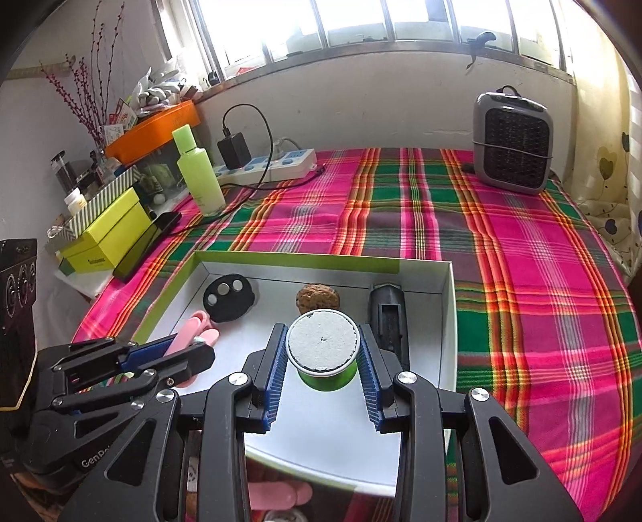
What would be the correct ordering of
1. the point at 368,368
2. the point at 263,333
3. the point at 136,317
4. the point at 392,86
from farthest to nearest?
the point at 392,86 > the point at 136,317 > the point at 263,333 > the point at 368,368

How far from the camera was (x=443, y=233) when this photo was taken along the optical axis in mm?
221

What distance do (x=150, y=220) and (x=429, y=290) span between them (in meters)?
0.55

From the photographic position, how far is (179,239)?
34.1 cm

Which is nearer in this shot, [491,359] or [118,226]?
[491,359]

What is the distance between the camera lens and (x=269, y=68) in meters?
0.41

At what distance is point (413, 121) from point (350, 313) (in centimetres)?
45.4

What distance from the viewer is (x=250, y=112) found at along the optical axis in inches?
19.75

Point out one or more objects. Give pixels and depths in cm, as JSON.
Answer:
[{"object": "small grey heater", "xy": [511, 142], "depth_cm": 20.6}, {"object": "plaid cloth", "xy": [501, 257], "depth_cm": 18.4}, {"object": "upright pale green bottle", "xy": [199, 176], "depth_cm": 32.4}]

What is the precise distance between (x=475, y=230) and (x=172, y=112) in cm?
62.5

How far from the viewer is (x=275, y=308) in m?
0.20

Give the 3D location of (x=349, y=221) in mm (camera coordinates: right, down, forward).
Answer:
(33, -52, 263)

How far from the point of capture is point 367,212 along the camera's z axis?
271 millimetres

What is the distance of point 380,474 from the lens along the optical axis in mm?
101

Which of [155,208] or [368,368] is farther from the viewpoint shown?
[155,208]

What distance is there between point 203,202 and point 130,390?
12.79 inches

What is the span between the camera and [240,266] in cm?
22.9

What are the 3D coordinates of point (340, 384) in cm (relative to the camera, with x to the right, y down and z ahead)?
(1.1, 5.7, 11.3)
